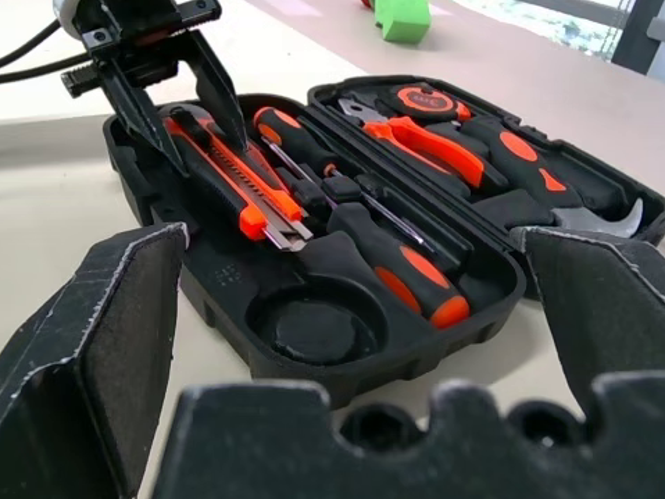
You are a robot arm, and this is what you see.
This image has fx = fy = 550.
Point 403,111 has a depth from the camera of 16.1 inches.
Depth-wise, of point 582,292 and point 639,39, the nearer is point 582,292.
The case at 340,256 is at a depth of 10.3 inches.
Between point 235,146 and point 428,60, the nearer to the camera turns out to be point 235,146.
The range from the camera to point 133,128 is 10.6 inches.
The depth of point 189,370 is 8.8 inches.
